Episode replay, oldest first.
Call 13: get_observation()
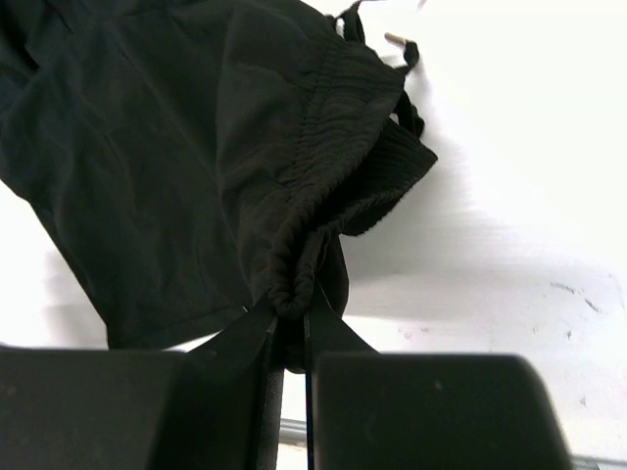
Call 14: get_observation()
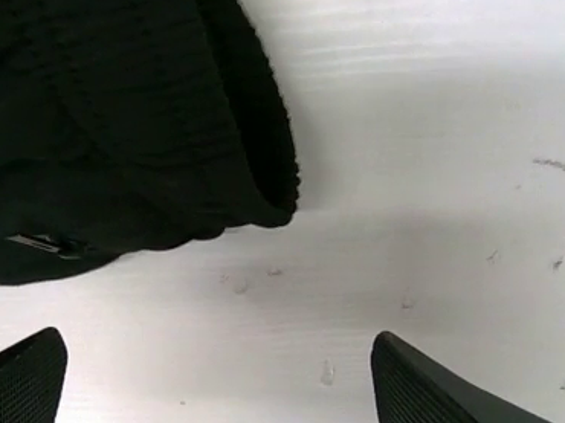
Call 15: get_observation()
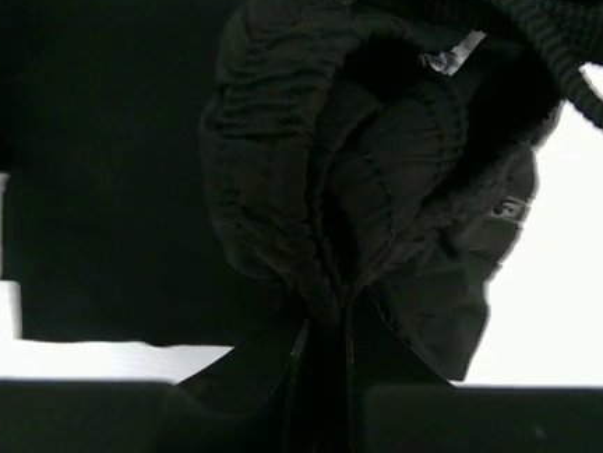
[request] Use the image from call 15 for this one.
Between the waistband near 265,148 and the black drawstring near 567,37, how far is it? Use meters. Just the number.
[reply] 0.064
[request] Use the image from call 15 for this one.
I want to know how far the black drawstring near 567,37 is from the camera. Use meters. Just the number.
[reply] 0.104
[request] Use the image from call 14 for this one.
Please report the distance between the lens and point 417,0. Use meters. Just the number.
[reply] 0.188
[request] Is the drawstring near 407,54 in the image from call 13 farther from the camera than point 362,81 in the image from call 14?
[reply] yes
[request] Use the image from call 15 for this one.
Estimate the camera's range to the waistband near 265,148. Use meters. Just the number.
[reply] 0.111
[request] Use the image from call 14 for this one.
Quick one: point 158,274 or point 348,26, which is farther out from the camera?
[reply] point 158,274
